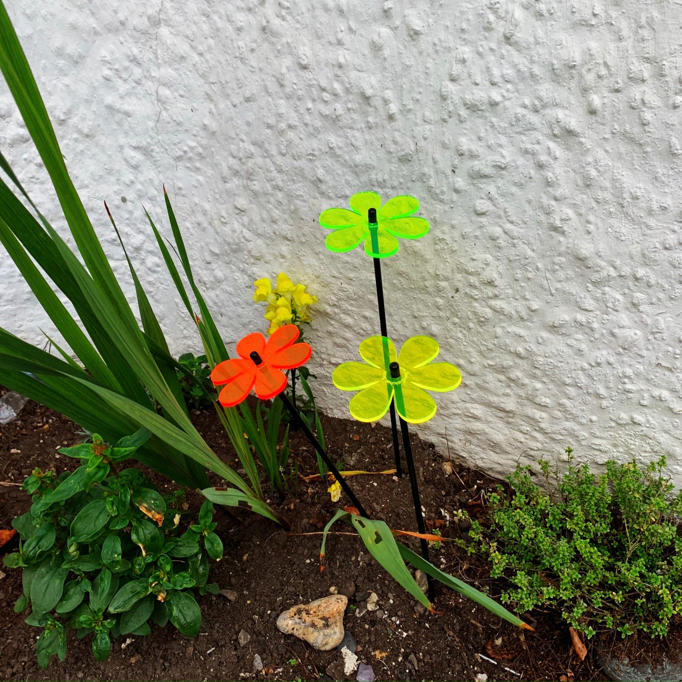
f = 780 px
the yellow acrylic flower ornament at pixel (395, 378) measured length (centimetres) = 10
the speckled rock at pixel (316, 622) width estimate (centimetres) = 6
the orange acrylic flower ornament at pixel (260, 366) distance to camera (centimetres) = 61
real length of the orange acrylic flower ornament at pixel (260, 366) (centimetres) = 8
the yellow snapdragon flower at pixel (283, 301)_width (centimetres) = 6
